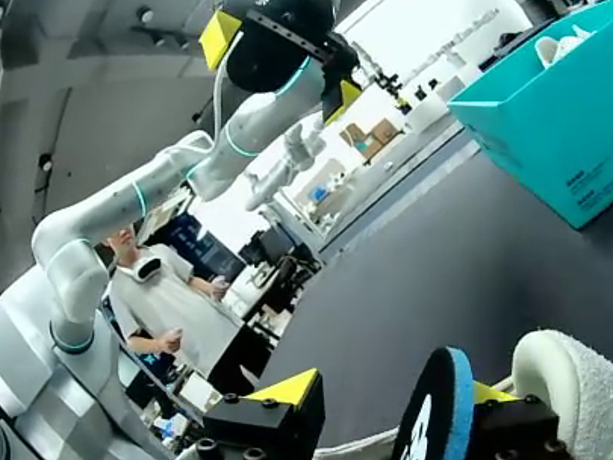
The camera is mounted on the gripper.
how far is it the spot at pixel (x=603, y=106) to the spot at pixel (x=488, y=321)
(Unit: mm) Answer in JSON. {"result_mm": 222}
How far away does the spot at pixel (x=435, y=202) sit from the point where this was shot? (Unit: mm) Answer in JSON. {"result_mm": 612}
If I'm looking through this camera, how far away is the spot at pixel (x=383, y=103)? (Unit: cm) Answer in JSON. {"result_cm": 410.7}
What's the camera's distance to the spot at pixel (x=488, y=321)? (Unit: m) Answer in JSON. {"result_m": 0.240}
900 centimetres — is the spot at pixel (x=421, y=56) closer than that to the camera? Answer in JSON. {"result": true}
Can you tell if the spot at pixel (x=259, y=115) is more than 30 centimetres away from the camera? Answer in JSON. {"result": true}
